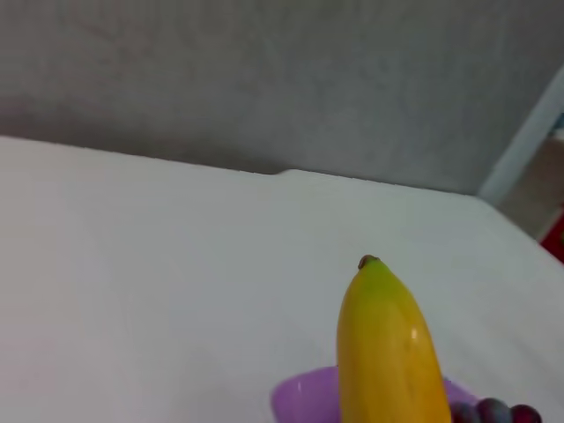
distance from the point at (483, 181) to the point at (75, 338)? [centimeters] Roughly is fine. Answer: It comes to 71 cm.
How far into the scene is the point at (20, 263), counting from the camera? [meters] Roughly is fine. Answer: Its depth is about 0.35 m.
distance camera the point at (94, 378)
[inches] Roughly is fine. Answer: 12 in, roughly.
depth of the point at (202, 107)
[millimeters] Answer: About 568 mm from the camera.
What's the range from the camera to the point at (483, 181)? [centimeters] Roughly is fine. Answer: The depth is 86 cm.
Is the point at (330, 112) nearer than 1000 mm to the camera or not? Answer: yes
